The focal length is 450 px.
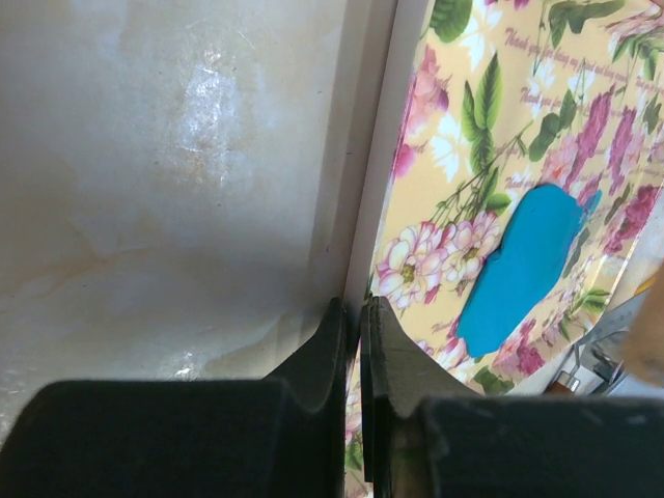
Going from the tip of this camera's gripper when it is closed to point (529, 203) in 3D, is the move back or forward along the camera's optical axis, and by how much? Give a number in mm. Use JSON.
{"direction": "forward", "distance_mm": 55}

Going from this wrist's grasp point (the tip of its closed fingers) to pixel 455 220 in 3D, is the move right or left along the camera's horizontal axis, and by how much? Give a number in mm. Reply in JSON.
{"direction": "right", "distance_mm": 38}

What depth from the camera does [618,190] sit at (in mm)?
283

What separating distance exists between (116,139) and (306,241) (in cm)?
5.8

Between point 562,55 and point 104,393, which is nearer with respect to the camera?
point 104,393

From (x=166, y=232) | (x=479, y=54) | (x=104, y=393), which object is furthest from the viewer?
(x=479, y=54)

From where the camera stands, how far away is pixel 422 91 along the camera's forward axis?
0.427 feet

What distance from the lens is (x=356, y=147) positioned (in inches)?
5.04

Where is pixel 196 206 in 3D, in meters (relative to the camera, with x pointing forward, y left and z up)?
(0.105, 0.031, 0.010)

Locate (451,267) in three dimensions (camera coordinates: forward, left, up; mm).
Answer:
(185, -50, -8)

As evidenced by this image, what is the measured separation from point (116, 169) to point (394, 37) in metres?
0.076

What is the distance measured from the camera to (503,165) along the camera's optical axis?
0.176 m

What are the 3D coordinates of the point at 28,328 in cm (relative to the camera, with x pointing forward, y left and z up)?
(9.3, 6.1, -1.6)

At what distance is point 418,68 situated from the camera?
4.94 inches

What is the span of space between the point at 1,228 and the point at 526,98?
166 mm

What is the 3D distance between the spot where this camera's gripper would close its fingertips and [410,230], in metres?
0.032

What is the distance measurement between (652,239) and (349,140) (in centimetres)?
45.4

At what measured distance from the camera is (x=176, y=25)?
8.6 centimetres

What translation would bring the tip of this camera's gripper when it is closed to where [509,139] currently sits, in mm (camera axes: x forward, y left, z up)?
(22, -59, 62)

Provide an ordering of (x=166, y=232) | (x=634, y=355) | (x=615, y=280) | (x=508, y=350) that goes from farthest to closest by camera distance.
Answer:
(x=615, y=280) → (x=508, y=350) → (x=634, y=355) → (x=166, y=232)

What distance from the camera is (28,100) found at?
0.078m

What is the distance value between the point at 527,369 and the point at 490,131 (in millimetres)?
203

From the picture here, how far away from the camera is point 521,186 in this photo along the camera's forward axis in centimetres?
19.2

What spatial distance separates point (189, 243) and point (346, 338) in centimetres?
4.3

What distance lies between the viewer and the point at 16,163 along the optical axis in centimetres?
8.0

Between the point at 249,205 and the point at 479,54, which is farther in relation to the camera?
the point at 479,54

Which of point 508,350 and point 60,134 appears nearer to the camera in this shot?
point 60,134
